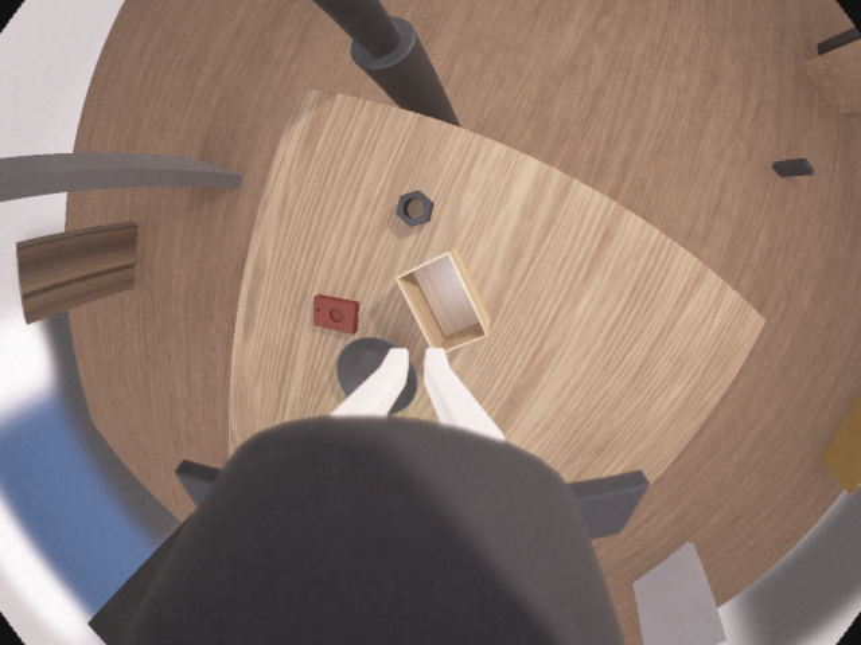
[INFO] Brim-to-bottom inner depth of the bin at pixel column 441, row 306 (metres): 0.060
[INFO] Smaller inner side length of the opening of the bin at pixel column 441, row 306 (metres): 0.060
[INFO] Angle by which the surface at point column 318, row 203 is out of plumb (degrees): 90
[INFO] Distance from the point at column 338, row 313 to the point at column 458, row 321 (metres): 0.164
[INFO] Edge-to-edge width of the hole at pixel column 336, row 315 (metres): 0.021
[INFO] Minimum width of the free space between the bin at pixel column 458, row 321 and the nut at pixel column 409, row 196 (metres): 0.043
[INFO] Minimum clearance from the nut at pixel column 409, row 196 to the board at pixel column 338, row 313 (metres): 0.126
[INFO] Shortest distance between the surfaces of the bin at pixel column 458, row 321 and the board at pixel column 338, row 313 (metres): 0.086
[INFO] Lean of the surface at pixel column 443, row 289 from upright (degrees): 90
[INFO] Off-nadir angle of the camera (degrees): 21
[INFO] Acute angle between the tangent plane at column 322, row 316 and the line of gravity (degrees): 88
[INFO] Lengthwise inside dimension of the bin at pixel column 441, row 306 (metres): 0.094
